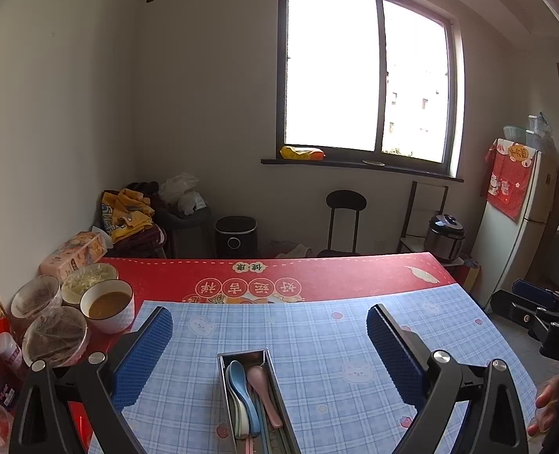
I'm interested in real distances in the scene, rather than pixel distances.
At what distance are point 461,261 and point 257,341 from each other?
5.213 ft

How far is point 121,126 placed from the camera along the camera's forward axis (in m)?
1.016

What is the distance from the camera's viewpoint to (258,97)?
3.934 feet

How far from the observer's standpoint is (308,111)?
4.544 ft

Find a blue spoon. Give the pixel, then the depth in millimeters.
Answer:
[242, 389], 345 millimeters

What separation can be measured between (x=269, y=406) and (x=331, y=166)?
4.221 ft

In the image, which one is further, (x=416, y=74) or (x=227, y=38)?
(x=416, y=74)

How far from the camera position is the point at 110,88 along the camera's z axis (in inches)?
32.62

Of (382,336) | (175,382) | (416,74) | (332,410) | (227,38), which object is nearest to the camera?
(382,336)

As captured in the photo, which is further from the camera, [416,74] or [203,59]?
[416,74]

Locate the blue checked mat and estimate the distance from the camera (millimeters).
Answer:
[328, 330], 508 millimeters

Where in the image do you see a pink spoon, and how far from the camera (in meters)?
(263, 385), 0.358 meters

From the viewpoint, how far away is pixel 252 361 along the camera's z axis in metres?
0.407

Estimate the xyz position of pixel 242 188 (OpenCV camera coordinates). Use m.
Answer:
(-0.216, -0.226, 1.379)

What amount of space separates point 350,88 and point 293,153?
0.620 meters

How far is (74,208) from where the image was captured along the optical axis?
2.286 ft

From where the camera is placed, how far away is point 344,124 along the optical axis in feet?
4.721

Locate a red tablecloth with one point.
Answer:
(348,275)

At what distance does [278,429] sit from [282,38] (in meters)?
1.679

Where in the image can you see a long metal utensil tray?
(283, 433)

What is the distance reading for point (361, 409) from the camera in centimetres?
32.1

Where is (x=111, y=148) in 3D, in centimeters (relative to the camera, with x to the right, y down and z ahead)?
(-82.7, -40.1, 94.3)

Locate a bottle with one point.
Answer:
(6,349)
